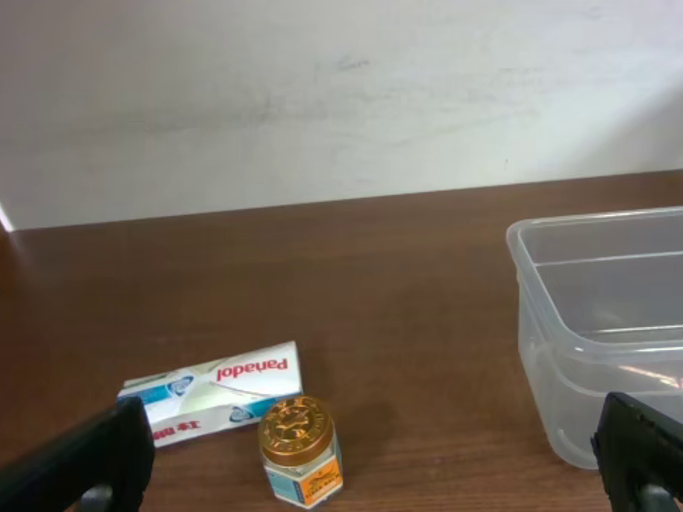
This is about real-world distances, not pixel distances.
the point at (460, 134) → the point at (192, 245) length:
36.1 cm
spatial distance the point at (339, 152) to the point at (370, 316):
27.7 cm
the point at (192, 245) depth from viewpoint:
58.0 cm
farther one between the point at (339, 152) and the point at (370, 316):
the point at (339, 152)
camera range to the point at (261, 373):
31.5 cm
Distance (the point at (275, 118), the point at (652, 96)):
46.8 cm
